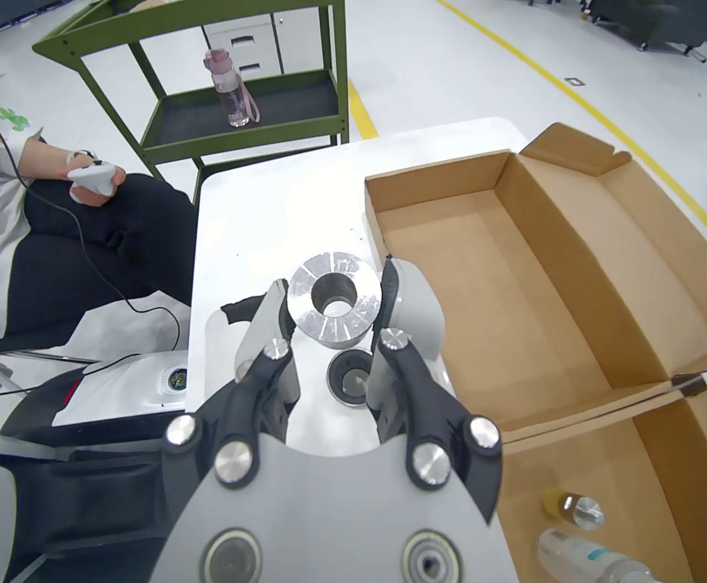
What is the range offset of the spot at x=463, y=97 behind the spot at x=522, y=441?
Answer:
134.0 centimeters
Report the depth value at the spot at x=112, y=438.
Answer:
55.8 centimeters
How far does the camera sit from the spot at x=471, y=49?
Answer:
184.7 centimeters
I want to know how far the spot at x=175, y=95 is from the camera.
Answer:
90.7 centimeters
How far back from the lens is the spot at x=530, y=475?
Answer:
23.5 centimeters
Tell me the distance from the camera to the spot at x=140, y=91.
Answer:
186.7 centimeters
